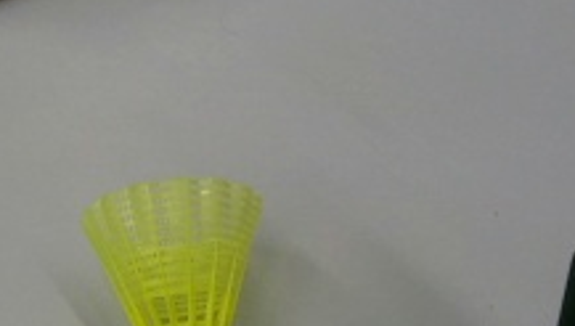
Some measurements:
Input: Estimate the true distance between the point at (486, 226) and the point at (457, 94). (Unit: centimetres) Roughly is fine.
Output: 8 centimetres
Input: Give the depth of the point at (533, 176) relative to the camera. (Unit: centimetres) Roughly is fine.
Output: 26 centimetres
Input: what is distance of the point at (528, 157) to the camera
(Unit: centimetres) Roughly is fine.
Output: 27 centimetres
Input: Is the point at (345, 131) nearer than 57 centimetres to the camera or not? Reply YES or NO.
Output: YES
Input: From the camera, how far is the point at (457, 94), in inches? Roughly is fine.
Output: 12 inches
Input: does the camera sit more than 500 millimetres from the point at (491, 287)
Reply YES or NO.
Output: NO
